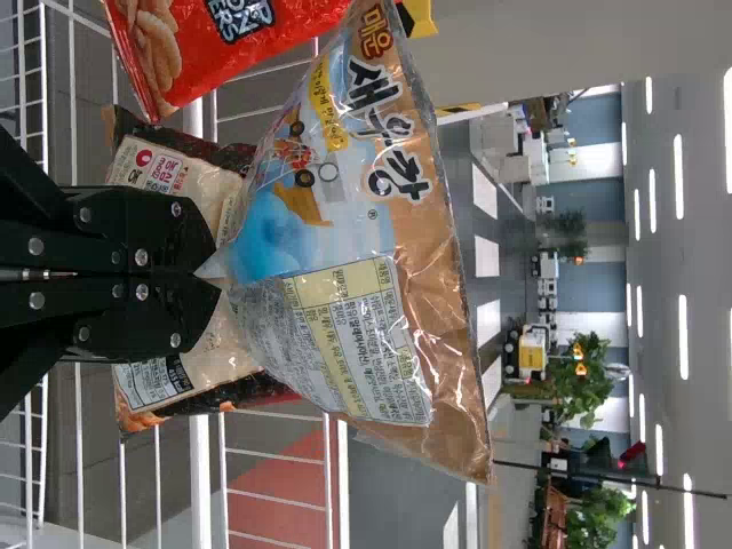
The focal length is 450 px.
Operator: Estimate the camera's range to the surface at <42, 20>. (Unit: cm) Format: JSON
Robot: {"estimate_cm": 37.5}
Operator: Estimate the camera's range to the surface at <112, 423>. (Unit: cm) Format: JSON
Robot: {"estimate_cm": 42.7}
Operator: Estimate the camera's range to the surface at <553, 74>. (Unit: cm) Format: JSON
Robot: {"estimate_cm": 165.7}
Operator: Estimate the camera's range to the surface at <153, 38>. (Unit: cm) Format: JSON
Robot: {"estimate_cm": 23.3}
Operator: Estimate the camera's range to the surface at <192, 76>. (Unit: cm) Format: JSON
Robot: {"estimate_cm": 24.3}
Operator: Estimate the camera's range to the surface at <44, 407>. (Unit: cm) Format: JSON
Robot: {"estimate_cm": 37.0}
